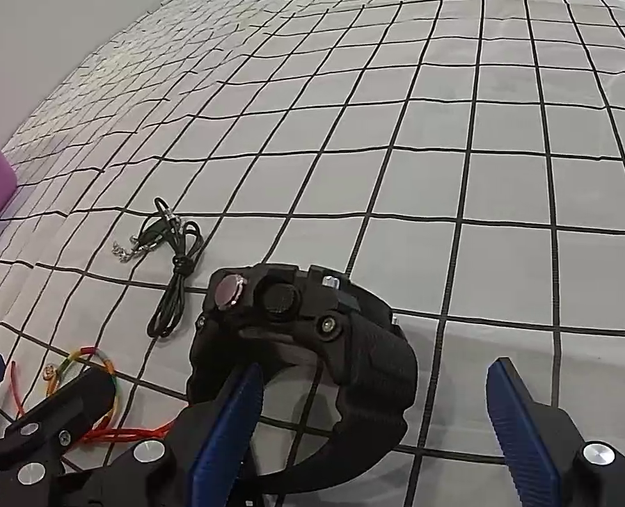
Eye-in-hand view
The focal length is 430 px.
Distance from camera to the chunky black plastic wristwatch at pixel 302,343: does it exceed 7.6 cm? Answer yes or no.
yes

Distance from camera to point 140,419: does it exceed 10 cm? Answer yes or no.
yes

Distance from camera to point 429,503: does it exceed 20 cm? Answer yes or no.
no

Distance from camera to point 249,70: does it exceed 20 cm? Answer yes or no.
yes

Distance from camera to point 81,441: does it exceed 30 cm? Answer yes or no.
no

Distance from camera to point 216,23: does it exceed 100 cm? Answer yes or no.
no

